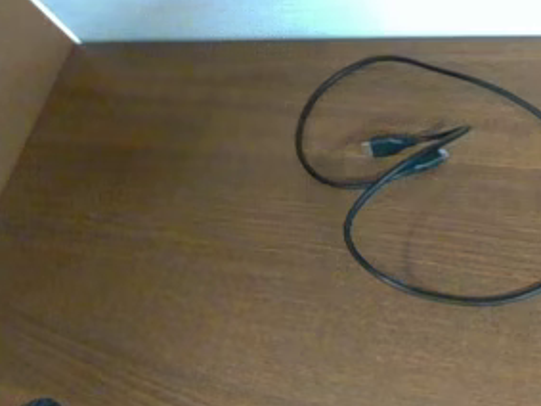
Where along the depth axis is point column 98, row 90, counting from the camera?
81.1 cm.
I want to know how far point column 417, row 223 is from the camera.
54.7 cm.
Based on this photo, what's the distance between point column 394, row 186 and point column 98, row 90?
41.9 cm.
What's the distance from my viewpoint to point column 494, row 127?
55.6 cm.
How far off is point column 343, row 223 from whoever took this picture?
57.9 cm.
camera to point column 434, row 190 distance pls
55.4 cm.
